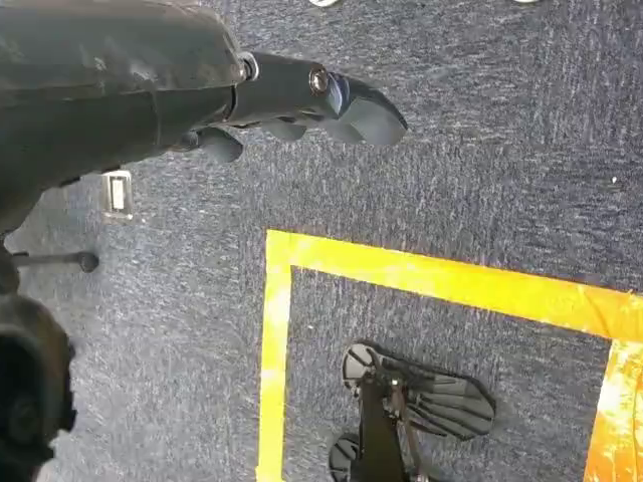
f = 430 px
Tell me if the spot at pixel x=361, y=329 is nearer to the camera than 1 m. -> Yep
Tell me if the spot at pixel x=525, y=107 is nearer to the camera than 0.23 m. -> Nope
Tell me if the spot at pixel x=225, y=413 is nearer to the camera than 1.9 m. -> Yep
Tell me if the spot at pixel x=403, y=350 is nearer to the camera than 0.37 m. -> Nope
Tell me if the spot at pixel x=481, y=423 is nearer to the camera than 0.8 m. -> Yep
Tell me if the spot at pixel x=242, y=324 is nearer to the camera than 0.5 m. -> Nope
